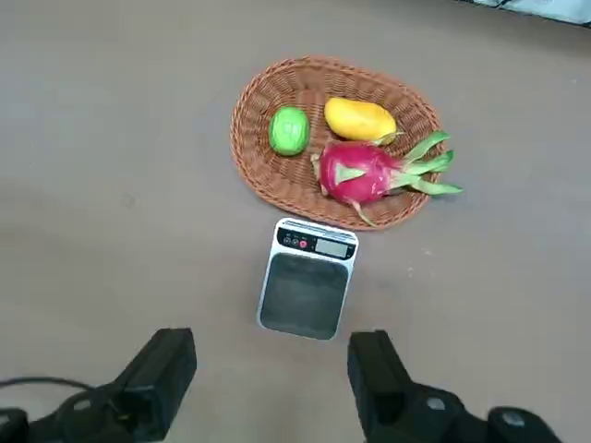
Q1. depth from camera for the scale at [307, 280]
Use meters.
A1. 0.630 meters

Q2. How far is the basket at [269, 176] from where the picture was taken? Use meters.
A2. 0.616 meters

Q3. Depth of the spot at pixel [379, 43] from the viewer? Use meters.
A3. 0.611 meters

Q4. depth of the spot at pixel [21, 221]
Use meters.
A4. 0.652 meters

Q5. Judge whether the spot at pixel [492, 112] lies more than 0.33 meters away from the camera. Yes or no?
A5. Yes

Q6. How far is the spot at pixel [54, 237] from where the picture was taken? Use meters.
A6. 0.654 meters

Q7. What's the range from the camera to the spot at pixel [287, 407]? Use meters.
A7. 0.679 meters

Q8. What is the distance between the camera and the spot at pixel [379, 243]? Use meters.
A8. 0.645 meters

